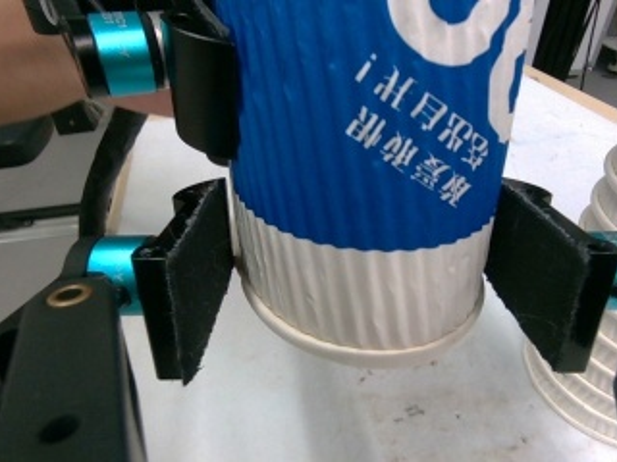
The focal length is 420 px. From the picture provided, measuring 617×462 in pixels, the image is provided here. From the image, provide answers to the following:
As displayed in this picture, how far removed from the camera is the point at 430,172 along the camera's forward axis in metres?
0.069

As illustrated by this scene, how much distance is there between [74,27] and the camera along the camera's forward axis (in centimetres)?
8.1

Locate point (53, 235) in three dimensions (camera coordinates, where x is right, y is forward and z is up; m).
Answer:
(-0.945, 1.579, -0.018)

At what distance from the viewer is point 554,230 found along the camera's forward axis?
0.081m

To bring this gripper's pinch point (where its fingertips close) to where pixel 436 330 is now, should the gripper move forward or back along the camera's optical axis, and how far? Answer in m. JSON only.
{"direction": "back", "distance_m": 0.021}

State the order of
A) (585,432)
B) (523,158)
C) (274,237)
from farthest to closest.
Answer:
(523,158)
(585,432)
(274,237)

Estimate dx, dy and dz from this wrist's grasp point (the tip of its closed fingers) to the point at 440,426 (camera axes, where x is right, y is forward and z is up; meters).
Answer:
(0.051, 0.088, -0.088)

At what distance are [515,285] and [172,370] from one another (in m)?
0.076

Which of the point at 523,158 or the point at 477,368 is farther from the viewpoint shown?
the point at 523,158

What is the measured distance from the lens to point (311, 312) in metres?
0.091

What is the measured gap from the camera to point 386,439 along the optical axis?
197 millimetres

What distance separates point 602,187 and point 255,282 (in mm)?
147

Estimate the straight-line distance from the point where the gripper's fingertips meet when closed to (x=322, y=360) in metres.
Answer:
0.137

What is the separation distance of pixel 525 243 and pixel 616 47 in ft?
10.009

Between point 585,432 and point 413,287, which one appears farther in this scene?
point 585,432

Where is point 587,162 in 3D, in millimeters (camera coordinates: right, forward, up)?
(260, 379, 64)

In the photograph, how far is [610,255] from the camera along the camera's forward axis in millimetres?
72

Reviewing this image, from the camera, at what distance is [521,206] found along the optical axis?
9.0 cm

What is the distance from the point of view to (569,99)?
1.632ft

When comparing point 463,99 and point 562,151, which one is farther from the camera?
point 562,151

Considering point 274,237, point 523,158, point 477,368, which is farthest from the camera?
point 523,158

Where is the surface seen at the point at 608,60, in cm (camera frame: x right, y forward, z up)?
(183.0, 247.0, 104.2)

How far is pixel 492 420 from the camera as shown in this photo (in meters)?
0.200

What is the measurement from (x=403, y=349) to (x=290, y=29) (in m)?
0.069

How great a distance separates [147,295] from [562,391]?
20.1cm

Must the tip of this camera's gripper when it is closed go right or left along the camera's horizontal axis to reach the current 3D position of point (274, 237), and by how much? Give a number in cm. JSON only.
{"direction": "left", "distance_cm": 2.0}

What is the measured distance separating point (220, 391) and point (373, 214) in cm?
18.3
